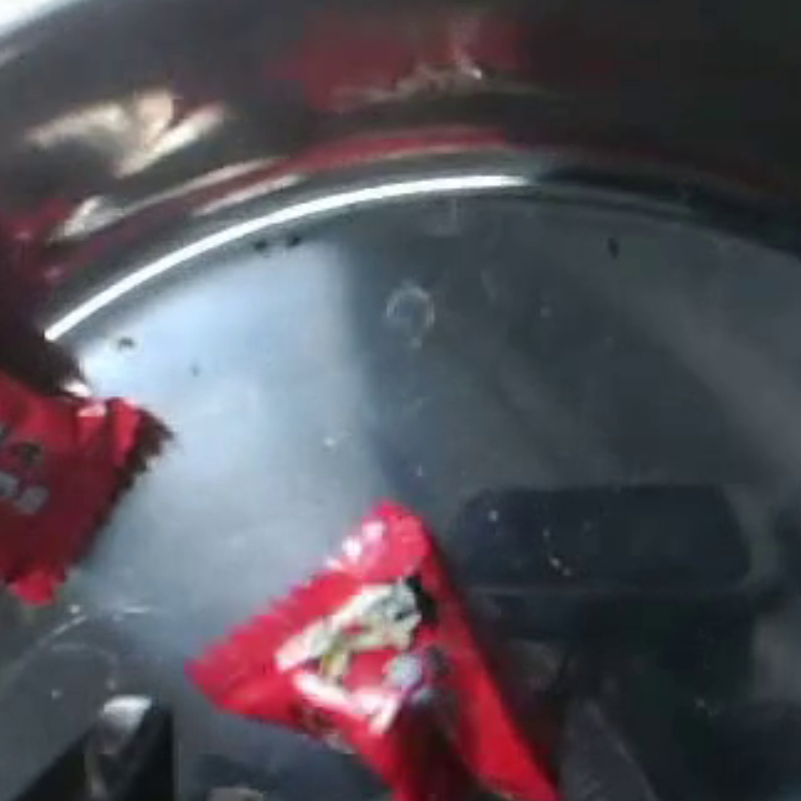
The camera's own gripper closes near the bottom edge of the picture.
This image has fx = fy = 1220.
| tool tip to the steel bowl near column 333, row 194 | 69mm. |
